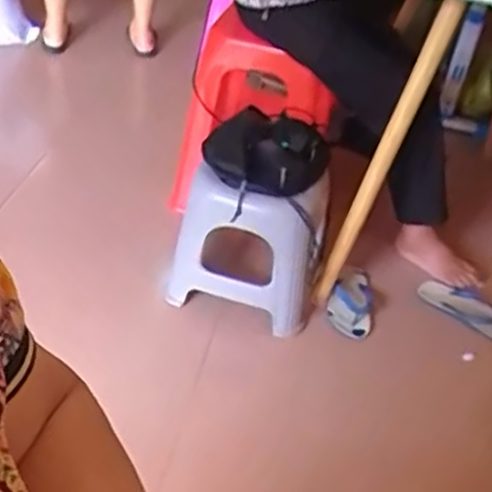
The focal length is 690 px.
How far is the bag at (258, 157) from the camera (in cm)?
140.7
